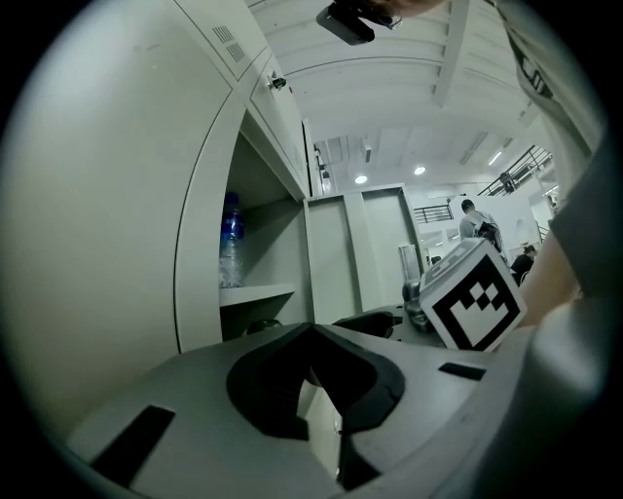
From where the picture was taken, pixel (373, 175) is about 4401 mm away.
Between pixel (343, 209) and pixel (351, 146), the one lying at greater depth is pixel (351, 146).
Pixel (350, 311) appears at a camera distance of 297 mm.
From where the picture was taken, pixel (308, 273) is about 343 mm away.
